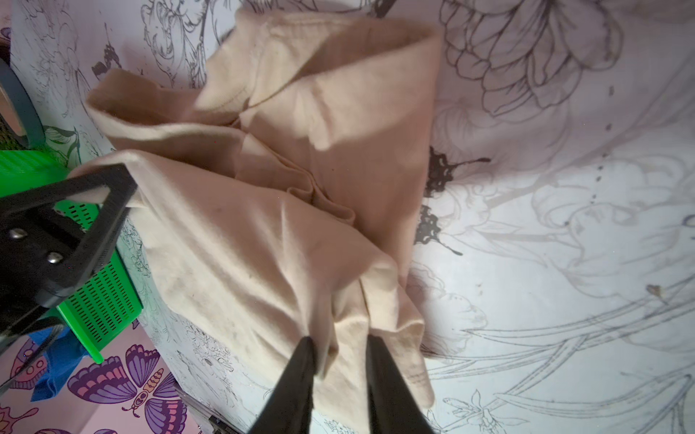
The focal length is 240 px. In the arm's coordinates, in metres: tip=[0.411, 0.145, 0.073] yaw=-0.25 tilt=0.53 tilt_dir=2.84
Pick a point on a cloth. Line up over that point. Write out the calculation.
Cloth: at (276, 163)
Spot straight below the gripper: (375, 299)
Error right in the image: about -0.068 m
Error up in the image: about 0.051 m
Image right, in the arm's axes = (cos(yaw), sin(yaw)) = (cos(-0.25), sin(-0.25)) = (0.969, -0.247)
Image up, in the arm's axes = (-sin(yaw), cos(yaw)) = (0.247, 0.969)
Move = error right * image right + error up * image up = -0.068 * (0.969, -0.247) + 0.051 * (0.247, 0.969) = (-0.053, 0.066) m
Target = tip + move = (0.411, 0.145) + (-0.053, 0.066) = (0.358, 0.211) m
Length of the move = sqrt((-0.053)^2 + 0.066^2) = 0.085 m
Lined up already (within 0.02 m)? 0.085 >= 0.02, so no
